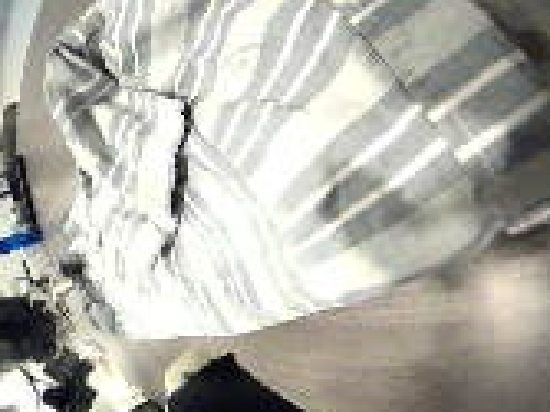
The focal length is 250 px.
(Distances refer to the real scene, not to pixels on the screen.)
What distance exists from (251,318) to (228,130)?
13.4 centimetres

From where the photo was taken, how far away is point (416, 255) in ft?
0.288

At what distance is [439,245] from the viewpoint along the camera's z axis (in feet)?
0.268

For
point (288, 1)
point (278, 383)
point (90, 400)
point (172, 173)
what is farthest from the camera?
point (90, 400)

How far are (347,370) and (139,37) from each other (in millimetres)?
277

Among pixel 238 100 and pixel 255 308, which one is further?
pixel 255 308

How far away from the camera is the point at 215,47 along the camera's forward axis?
0.122 meters

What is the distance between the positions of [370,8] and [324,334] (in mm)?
188

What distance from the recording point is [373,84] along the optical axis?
81 mm

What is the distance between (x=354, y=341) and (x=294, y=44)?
17.8cm

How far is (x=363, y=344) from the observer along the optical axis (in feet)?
0.494

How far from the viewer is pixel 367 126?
0.284ft

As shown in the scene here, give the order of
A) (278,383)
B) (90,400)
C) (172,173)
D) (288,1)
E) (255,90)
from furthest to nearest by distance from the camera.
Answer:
(90,400) > (278,383) > (172,173) > (255,90) > (288,1)

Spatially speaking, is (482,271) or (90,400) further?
(90,400)

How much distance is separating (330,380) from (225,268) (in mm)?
128

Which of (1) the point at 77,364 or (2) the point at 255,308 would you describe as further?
(1) the point at 77,364

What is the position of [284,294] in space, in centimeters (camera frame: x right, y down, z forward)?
(0.6, 5.4, 14.7)

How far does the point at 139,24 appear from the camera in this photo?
12.1 cm

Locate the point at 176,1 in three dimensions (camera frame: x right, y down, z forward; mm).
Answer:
(-54, -113, 108)

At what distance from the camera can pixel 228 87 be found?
12.8 centimetres

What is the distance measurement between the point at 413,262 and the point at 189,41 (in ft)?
0.541

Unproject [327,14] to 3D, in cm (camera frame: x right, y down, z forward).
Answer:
(2.1, -7.5, 8.3)

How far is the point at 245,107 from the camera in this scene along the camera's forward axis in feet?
0.399
